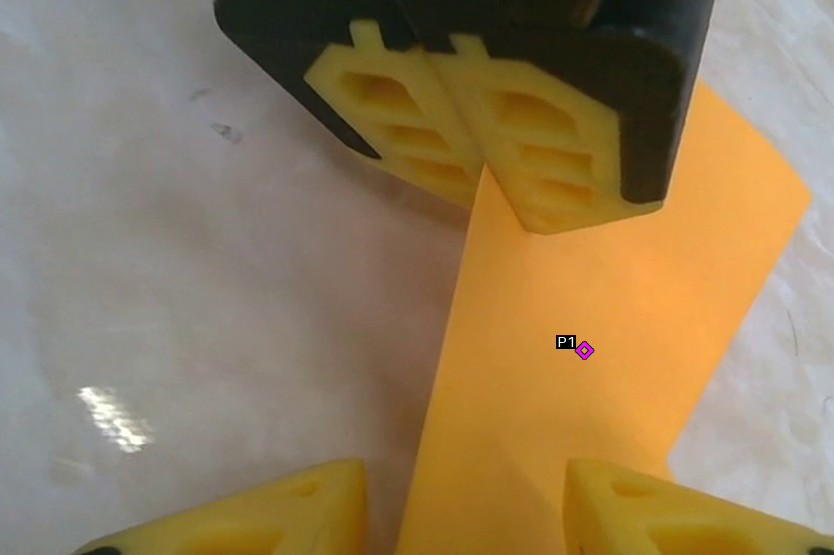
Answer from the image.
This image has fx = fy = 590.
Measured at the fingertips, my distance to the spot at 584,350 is 1.9 inches.
